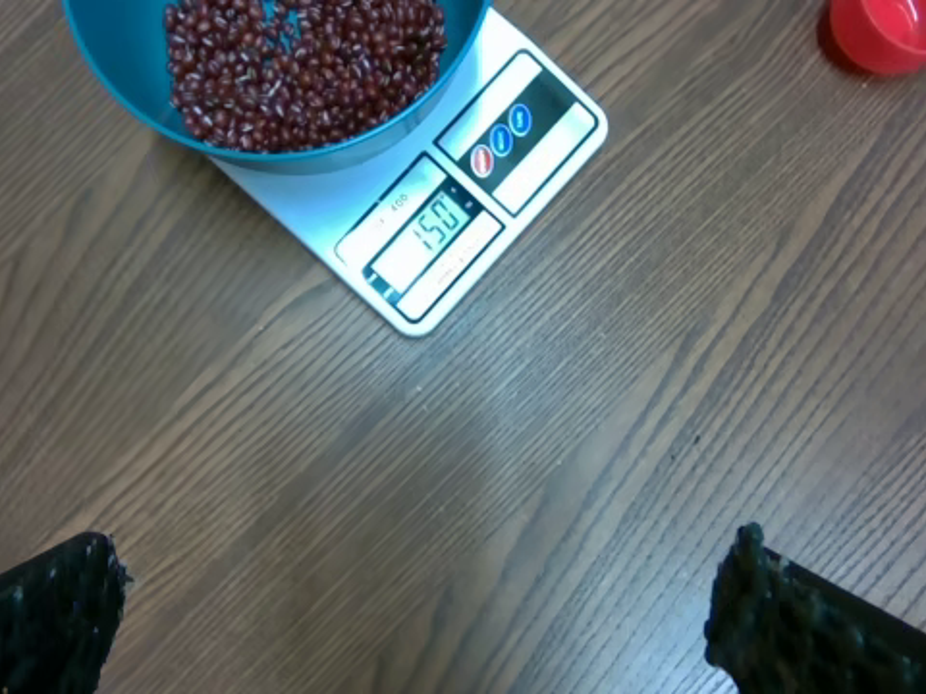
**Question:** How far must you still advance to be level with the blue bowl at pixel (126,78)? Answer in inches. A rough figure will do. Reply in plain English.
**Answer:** To be level with the blue bowl at pixel (126,78), the gripper must still advance 8 in.

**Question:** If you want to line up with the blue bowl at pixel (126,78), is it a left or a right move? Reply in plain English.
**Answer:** Relative to my fingers, the blue bowl at pixel (126,78) is on my left.

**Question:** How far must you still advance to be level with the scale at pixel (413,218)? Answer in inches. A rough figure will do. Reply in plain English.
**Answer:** Ignoring sideways offset, the scale at pixel (413,218) is ahead of the fingertips along the gripper's pointing direction by 9 in.

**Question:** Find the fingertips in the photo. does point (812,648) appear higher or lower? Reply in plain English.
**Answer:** In the photo, point (812,648) appears lower than the fingertips.

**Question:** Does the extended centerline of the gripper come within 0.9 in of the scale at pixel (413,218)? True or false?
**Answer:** True

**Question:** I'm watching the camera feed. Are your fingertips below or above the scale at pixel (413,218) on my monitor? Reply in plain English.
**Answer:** The fingertips appear below the scale at pixel (413,218) in the shot.

